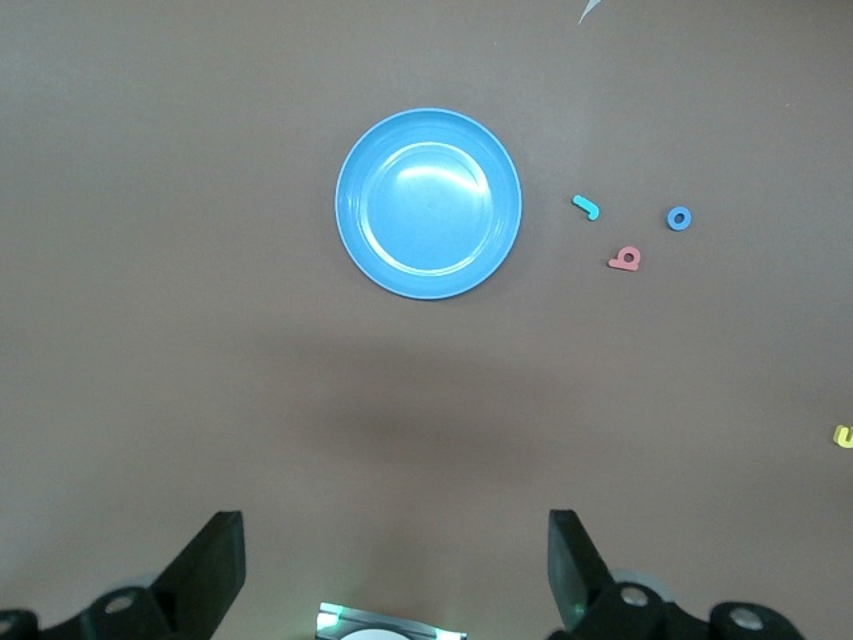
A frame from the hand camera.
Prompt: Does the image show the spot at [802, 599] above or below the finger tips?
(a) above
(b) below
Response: b

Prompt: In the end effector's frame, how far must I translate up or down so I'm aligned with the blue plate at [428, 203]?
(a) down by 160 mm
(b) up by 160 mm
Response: b

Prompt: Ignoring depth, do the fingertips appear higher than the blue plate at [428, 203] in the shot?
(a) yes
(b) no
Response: b

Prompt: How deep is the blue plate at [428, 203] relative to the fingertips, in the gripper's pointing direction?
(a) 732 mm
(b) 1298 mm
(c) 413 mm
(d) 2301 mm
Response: c

